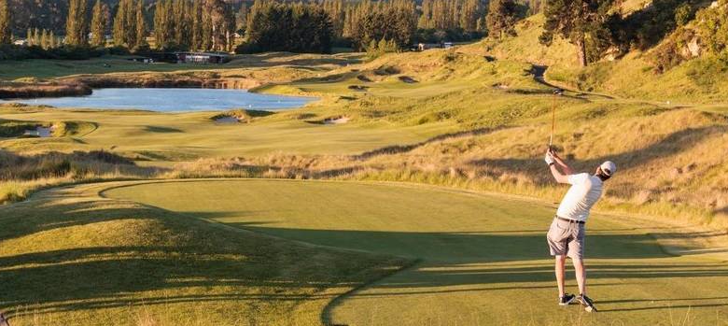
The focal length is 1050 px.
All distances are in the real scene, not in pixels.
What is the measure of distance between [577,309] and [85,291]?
6520mm

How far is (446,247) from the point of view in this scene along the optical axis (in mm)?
18099

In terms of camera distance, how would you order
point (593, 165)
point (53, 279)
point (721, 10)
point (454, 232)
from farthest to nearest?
1. point (721, 10)
2. point (593, 165)
3. point (454, 232)
4. point (53, 279)

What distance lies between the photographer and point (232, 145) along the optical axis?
47.1m

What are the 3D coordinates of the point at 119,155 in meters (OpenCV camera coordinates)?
(-9.34, -0.25, 39.36)

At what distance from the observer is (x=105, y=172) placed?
2989cm

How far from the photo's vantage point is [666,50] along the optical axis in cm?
7438

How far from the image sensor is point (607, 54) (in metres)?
80.4

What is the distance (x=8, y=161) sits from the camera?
1308 inches

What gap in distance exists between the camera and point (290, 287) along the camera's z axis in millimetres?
14679

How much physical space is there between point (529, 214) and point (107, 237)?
9.05 m

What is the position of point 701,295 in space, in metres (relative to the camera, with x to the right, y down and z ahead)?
(4.22, 1.66, 14.30)

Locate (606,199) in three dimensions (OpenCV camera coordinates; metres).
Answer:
(5.34, 0.78, 24.73)

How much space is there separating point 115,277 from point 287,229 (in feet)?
17.1

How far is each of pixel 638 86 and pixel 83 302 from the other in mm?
62002

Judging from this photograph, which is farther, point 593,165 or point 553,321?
point 593,165

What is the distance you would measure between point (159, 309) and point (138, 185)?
11.8 metres

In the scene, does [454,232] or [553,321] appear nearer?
[553,321]

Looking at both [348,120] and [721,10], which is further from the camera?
[721,10]

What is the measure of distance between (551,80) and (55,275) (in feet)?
219

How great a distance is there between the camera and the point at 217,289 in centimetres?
1467

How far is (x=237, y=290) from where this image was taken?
14572 millimetres

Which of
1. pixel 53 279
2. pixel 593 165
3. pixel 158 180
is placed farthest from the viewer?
pixel 593 165
